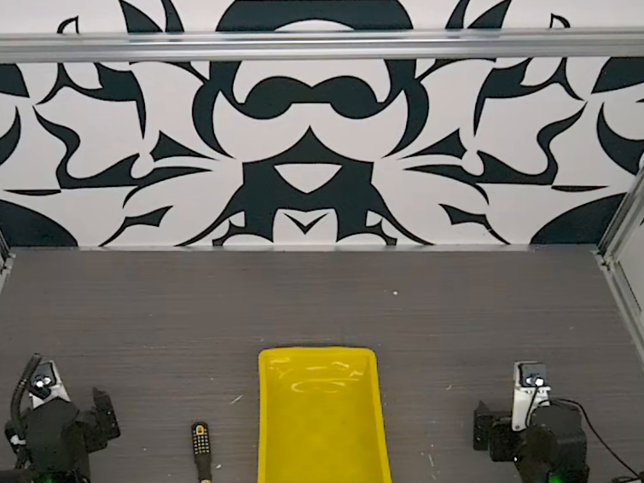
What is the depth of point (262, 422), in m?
0.921
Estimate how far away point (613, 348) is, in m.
1.142
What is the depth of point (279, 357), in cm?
100.5
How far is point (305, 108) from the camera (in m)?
1.062
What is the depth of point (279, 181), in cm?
116.4
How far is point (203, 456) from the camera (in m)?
0.939
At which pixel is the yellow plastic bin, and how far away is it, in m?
(322, 442), 0.971 m
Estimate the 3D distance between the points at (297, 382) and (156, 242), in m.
0.426
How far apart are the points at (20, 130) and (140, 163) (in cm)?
20.1
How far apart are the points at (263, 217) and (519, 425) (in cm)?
60.6
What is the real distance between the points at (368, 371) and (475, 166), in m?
0.438
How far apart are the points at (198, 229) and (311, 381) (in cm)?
40.2
